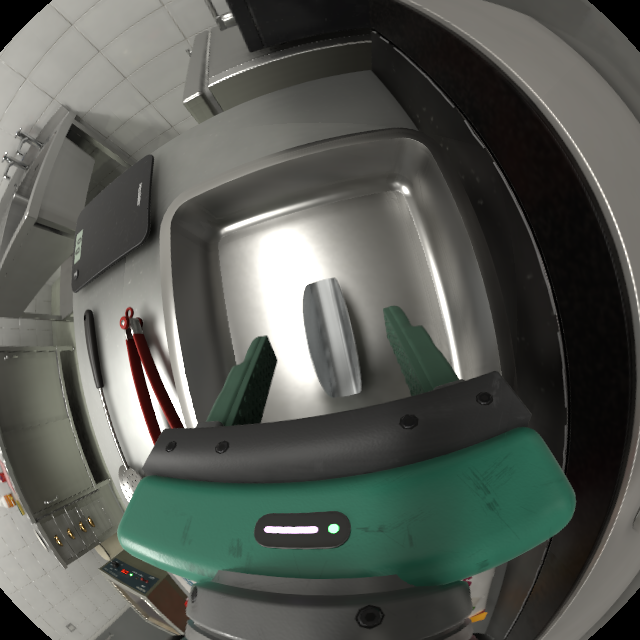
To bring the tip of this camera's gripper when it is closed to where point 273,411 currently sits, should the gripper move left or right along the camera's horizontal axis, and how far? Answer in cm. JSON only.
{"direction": "left", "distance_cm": 5.0}

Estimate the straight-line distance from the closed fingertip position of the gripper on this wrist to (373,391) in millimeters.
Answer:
97

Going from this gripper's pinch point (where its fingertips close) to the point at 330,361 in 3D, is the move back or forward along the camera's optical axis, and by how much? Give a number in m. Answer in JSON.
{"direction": "forward", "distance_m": 0.069}

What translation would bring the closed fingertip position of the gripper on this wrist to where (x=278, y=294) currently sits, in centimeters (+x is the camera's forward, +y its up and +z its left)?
(8.4, 3.4, 4.4)

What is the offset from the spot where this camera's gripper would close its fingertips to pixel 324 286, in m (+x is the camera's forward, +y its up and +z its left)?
(0.075, 0.040, 0.001)

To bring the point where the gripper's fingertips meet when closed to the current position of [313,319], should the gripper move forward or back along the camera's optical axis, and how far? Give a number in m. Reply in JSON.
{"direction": "forward", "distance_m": 0.058}

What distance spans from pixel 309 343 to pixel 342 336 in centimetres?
4.6

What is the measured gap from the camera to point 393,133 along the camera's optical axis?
0.545ft

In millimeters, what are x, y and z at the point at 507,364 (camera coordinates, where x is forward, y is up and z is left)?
(145, -32, -135)

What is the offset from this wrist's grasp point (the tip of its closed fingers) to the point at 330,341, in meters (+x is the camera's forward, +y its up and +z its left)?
(0.071, -0.010, -0.005)

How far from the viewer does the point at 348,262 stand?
22.9 cm

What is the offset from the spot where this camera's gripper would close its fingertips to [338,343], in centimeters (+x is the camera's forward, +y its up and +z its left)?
(7.0, -1.1, -1.2)

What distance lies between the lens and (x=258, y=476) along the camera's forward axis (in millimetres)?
50

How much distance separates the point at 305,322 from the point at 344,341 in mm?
50

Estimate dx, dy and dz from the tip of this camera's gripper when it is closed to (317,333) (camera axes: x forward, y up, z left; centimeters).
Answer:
(6.0, -0.2, 0.7)

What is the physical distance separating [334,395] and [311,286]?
0.328 ft

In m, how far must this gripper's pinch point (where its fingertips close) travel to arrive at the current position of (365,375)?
0.09

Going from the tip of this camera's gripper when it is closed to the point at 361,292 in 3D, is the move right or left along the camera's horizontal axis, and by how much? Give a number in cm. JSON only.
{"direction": "right", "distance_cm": 3.3}

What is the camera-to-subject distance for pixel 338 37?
0.884ft

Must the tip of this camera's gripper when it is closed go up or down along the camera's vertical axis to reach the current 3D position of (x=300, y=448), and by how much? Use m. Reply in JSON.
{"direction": "down", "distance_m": 0.022}
